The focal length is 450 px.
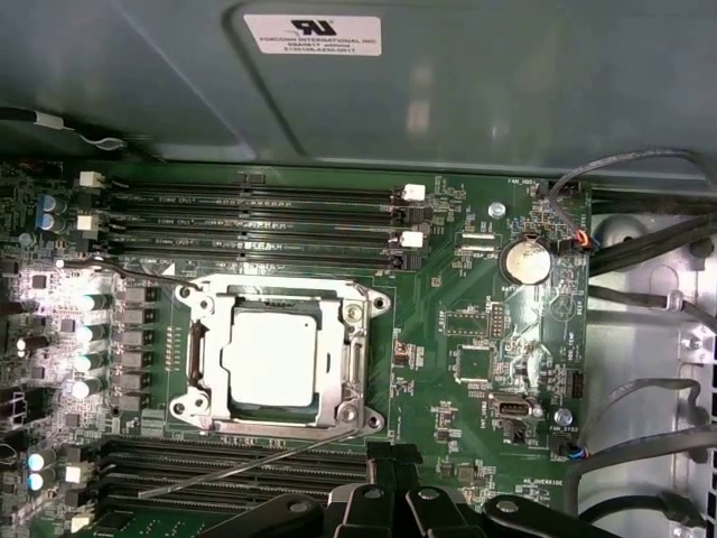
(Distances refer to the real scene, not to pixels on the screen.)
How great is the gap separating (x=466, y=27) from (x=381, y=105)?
4.9 cm

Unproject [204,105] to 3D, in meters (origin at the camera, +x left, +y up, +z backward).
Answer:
(0.052, 0.058, -0.151)

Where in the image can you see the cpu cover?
[356,359]

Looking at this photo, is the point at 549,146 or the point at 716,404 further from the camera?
the point at 716,404

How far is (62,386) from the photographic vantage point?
217 mm

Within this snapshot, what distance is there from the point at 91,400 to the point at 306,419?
0.107m

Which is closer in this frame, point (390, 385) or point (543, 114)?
point (543, 114)

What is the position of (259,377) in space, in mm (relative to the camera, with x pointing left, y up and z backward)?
(45, -47, -204)

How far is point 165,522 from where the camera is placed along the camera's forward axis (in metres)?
0.203

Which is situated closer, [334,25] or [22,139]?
[334,25]

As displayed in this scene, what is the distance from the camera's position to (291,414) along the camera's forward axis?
0.685ft

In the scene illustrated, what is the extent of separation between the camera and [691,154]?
166 mm

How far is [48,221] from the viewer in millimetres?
209

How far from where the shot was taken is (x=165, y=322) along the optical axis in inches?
8.44

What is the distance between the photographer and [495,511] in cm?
10.4

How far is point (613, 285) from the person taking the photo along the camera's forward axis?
221 millimetres

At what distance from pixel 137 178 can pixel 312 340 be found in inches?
4.59

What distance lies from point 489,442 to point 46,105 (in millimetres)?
231
